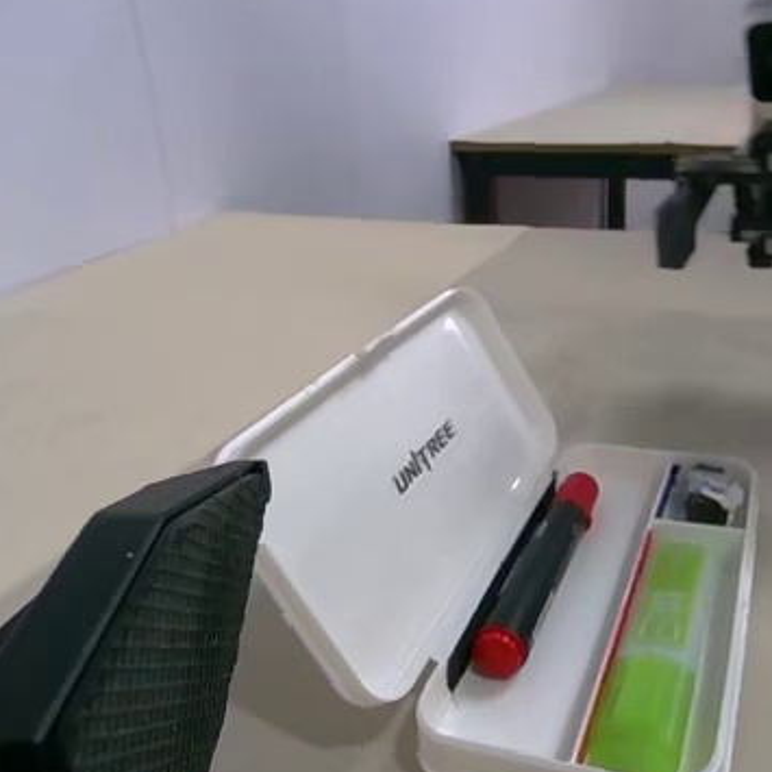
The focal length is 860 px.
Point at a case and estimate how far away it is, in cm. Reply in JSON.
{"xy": [416, 459], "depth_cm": 30.0}
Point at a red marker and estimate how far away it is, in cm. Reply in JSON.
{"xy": [507, 636], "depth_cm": 27.0}
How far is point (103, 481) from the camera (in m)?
0.430
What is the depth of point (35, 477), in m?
0.439
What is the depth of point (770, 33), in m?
0.342
